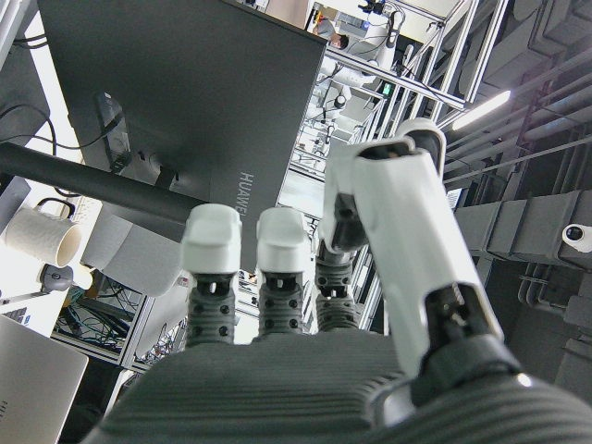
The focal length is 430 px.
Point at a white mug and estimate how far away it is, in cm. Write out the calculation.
Position in the image: (42, 236)
Endpoints: (15, 214), (80, 242)
Span in the image = sqrt((80 - 15)**2 + (242 - 214)**2) = 71 px
Actual span ~ 11.8 cm
Depth = focal length * actual span / span in the image = 430 * 11.8 / 71 = 71.5 cm
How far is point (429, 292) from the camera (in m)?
0.09
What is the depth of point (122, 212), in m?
0.79
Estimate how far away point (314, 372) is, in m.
0.10
